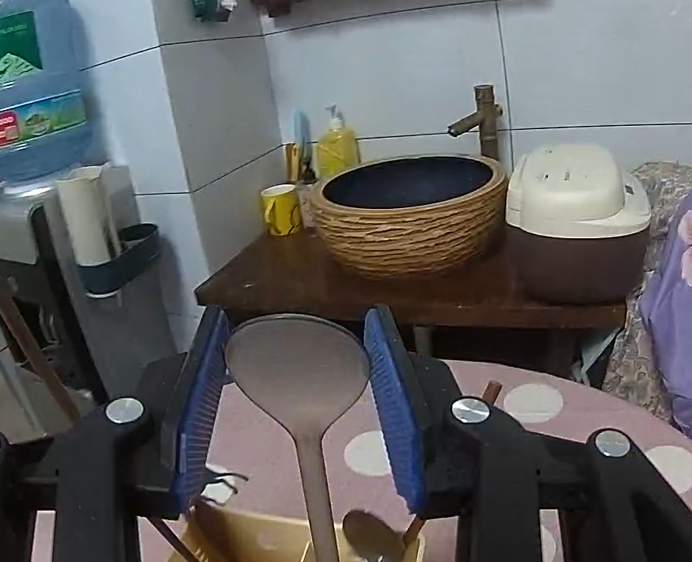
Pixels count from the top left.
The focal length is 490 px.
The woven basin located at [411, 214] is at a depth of 0.758 m.
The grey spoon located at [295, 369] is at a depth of 0.125 m.
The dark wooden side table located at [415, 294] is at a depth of 0.813 m.
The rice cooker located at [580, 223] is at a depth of 0.608 m.
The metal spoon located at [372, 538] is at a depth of 0.235 m.
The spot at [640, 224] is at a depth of 0.597 m.
